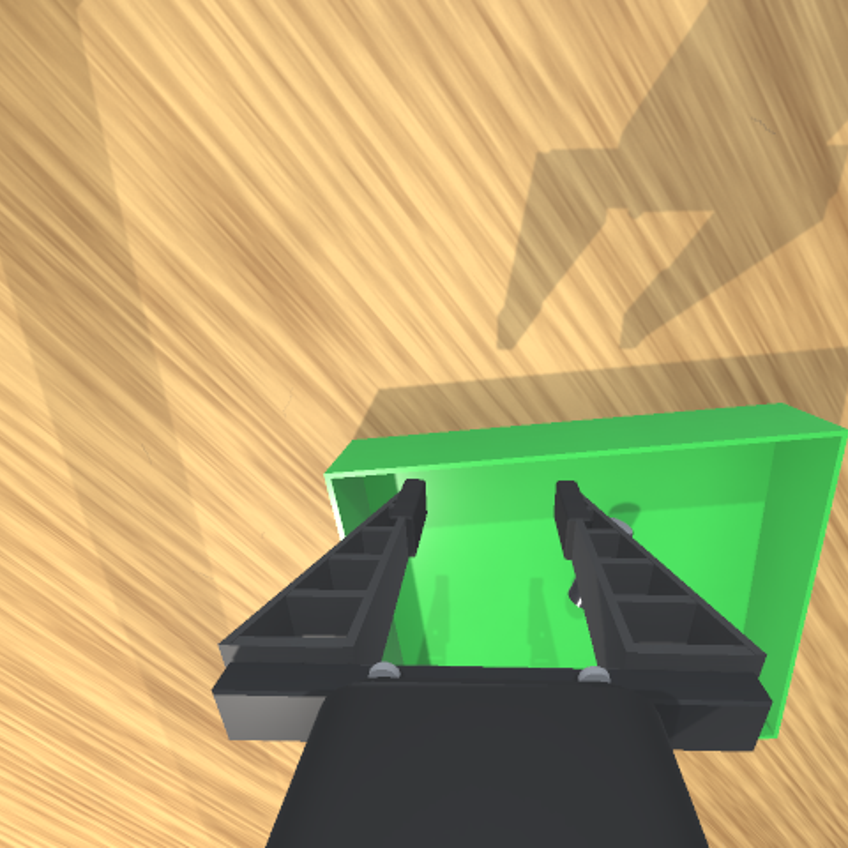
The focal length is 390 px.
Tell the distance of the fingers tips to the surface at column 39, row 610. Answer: 29.5 cm
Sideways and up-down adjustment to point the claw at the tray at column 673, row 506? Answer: right: 9.5 cm, then down: 4.2 cm
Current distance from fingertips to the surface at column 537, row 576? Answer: 10.9 cm
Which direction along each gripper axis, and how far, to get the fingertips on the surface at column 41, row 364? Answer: left: 20.9 cm, then up: 3.1 cm, then forward: 6.2 cm
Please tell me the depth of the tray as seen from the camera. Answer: 20.5 cm
